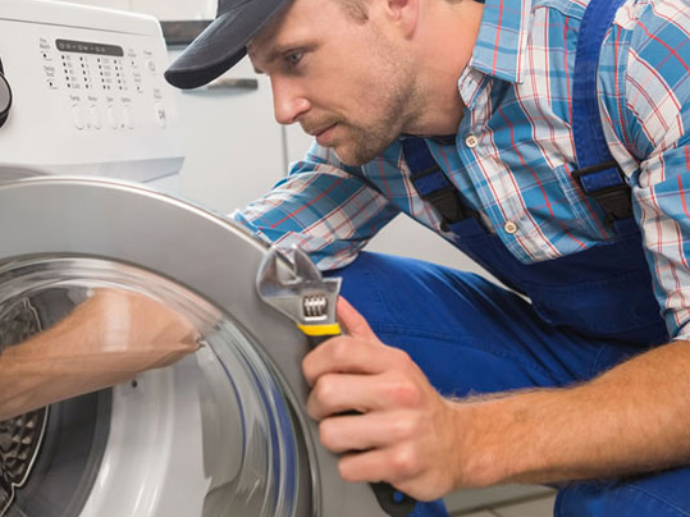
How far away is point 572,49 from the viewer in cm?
87

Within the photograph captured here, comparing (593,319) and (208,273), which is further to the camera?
(593,319)

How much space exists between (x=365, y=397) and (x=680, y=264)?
35 centimetres

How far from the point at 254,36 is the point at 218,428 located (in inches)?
15.5

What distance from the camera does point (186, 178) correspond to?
1.41 m

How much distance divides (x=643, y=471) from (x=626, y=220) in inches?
10.0

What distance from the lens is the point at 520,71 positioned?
878 mm

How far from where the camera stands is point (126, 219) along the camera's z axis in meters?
0.55

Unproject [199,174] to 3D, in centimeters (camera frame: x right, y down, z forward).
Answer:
(-25, -14, 143)

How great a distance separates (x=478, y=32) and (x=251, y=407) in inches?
19.5

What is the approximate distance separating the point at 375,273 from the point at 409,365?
18.3 inches

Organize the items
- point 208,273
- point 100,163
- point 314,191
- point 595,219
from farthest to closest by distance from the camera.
point 314,191
point 595,219
point 100,163
point 208,273

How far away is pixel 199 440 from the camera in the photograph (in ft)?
2.45

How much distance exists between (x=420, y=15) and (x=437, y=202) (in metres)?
0.22

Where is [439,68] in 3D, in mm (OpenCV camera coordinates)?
(105, -211, 961)

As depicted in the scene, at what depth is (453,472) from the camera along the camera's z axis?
2.08 ft

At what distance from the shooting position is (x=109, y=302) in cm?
64

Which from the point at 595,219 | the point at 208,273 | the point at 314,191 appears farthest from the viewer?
the point at 314,191

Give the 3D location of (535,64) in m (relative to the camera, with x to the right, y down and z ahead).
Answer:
(0.19, -0.20, 0.88)

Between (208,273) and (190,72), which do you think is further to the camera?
(190,72)

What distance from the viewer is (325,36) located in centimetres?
91

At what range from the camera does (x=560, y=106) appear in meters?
0.87

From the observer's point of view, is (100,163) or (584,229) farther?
(584,229)
